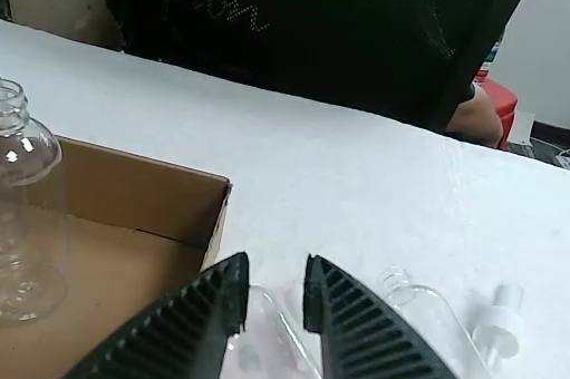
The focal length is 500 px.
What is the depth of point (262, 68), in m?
0.616
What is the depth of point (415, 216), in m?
0.367
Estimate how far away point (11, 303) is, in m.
0.241
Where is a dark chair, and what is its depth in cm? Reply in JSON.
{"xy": [335, 12], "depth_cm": 54.1}
